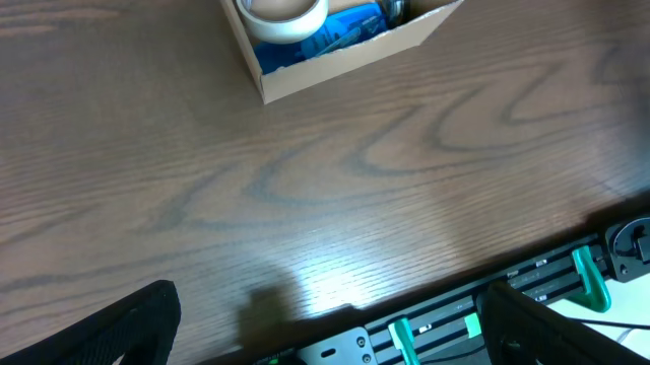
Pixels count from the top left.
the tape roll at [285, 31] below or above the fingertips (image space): above
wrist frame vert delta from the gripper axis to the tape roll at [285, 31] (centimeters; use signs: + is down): -6.5
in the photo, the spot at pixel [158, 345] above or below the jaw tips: below
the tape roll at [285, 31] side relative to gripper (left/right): left
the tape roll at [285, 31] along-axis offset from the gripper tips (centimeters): 27.6
